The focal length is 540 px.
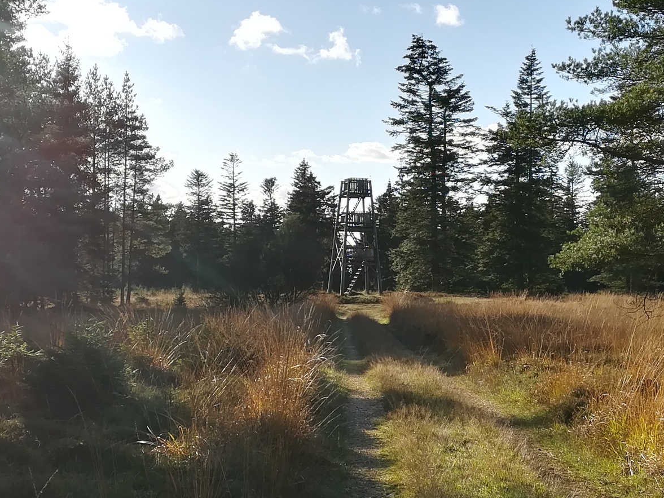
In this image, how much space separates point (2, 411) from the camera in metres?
5.36

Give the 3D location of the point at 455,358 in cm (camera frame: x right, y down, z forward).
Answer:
(246, 217, 1077)

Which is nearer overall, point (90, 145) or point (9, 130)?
point (9, 130)

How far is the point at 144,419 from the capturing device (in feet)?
18.6

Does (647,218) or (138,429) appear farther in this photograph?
(647,218)

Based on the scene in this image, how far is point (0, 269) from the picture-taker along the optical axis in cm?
1941

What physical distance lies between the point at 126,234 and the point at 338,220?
1247 cm

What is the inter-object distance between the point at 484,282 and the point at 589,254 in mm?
27728

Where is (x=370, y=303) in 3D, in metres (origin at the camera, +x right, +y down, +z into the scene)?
(1.83, 2.60, 25.77)

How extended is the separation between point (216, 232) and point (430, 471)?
163 ft

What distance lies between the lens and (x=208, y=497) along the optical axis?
3454 mm

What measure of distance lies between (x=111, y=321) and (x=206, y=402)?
5844 millimetres

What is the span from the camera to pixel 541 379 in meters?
7.75

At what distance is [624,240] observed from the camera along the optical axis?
8234mm

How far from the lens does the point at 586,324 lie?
10009 mm

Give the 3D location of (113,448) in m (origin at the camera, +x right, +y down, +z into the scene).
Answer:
(-1.86, 1.70, 4.62)

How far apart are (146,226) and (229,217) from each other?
28571 millimetres

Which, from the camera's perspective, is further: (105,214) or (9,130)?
(105,214)

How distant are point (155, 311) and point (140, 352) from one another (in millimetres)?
4097

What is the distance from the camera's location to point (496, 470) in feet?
16.2

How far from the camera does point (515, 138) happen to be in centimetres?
905

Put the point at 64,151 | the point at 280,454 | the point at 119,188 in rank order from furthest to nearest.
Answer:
1. the point at 119,188
2. the point at 64,151
3. the point at 280,454

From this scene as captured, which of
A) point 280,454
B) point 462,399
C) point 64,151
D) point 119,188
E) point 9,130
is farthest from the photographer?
point 119,188
